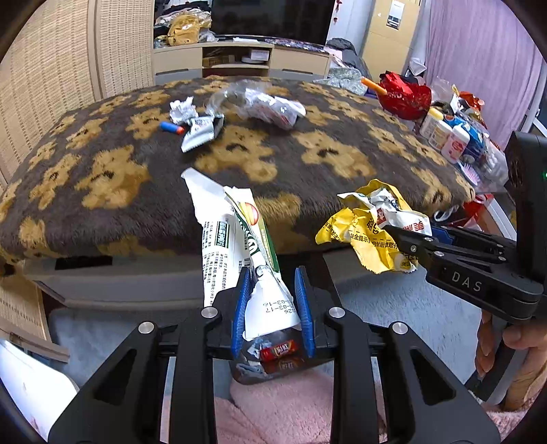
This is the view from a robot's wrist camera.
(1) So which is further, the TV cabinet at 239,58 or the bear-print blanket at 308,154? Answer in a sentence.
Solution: Checking the TV cabinet at 239,58 against the bear-print blanket at 308,154, the farther from the camera turns out to be the TV cabinet.
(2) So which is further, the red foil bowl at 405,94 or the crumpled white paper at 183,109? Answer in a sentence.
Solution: Checking the red foil bowl at 405,94 against the crumpled white paper at 183,109, the farther from the camera turns out to be the red foil bowl.
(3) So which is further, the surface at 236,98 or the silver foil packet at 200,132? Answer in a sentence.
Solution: Checking the surface at 236,98 against the silver foil packet at 200,132, the farther from the camera turns out to be the surface at 236,98.
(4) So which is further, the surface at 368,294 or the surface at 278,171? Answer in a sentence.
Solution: Checking the surface at 368,294 against the surface at 278,171, the farther from the camera turns out to be the surface at 368,294.
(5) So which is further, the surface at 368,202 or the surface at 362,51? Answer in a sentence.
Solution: Checking the surface at 368,202 against the surface at 362,51, the farther from the camera turns out to be the surface at 362,51.
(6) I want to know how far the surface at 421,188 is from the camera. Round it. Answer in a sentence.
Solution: The surface at 421,188 lies at roughly 28 centimetres from the camera.
